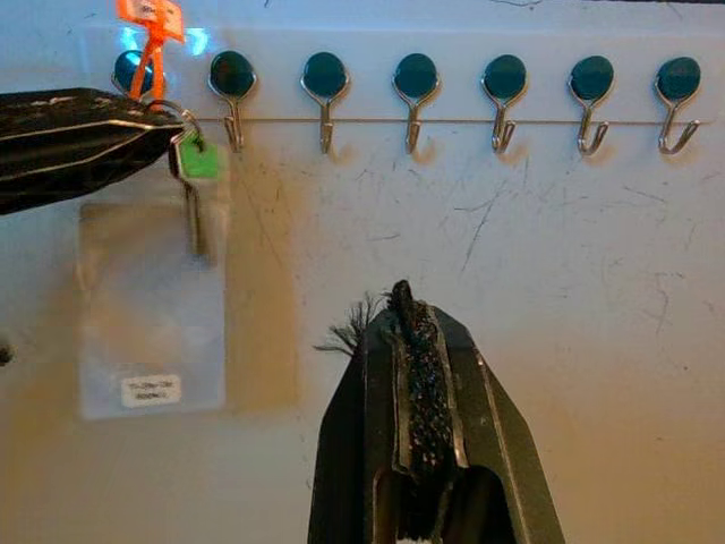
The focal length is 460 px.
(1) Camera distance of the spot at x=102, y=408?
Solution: 0.199 m.
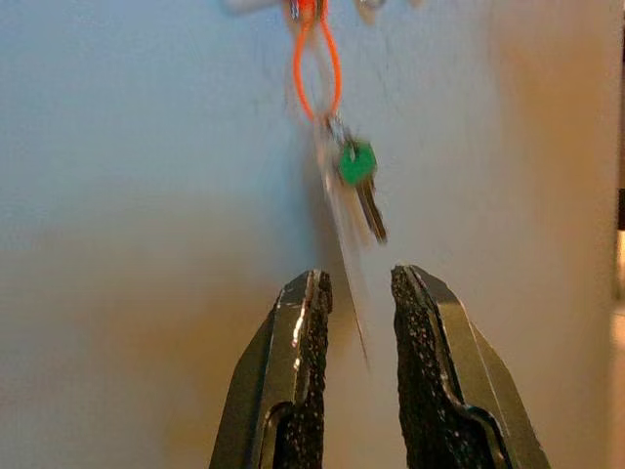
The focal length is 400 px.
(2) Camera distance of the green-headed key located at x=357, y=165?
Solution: 0.170 m.
